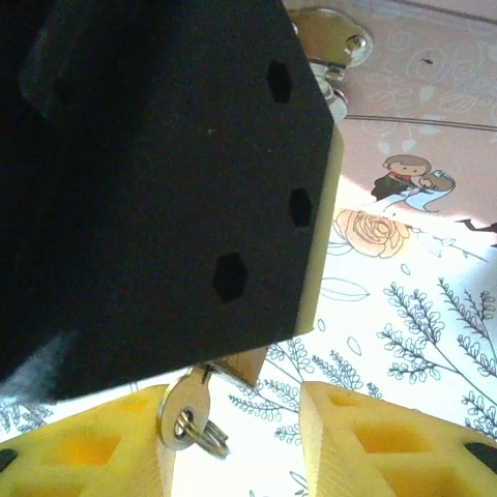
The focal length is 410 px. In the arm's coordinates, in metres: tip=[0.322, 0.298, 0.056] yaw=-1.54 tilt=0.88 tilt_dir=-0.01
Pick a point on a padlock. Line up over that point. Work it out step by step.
Padlock: pixel (240, 364)
Spot straight below the gripper: (240, 402)
Error right in the image ≈ -0.001 m
Error up in the image ≈ 0.006 m
Image right, in the arm's axes = (cos(yaw), sin(yaw)) = (cos(-1.54), sin(-1.54)) = (0.031, -1.000)
Image up, in the arm's axes = (-sin(yaw), cos(yaw)) = (1.000, 0.031)
Move = error right × image right + error up × image up = -0.001 × (0.031, -1.000) + 0.006 × (1.000, 0.031) = (0.006, 0.001) m
Goal = tip + move = (0.322, 0.298) + (0.006, 0.001) = (0.328, 0.299) m
Distance to move = √(0.006² + 0.001²) = 0.006 m
Lined up already (within 0.02 m)? 0.006 < 0.02, so yes
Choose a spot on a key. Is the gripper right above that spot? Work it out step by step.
Key: pixel (178, 414)
Spot straight below the gripper: (240, 402)
Error right in the image ≈ -0.013 m
Error up in the image ≈ -0.004 m
Image right, in the arm's axes = (cos(yaw), sin(yaw)) = (cos(-1.54), sin(-1.54)) = (0.031, -1.000)
Image up, in the arm's axes = (-sin(yaw), cos(yaw)) = (1.000, 0.031)
Move = error right × image right + error up × image up = -0.013 × (0.031, -1.000) + (-0.004) × (1.000, 0.031) = (-0.004, 0.013) m
Goal = tip + move = (0.322, 0.298) + (-0.004, 0.013) = (0.318, 0.311) m
Distance to move = √((-0.004)² + 0.013²) = 0.014 m
Lined up (within 0.02 m)? 0.014 < 0.02, so yes
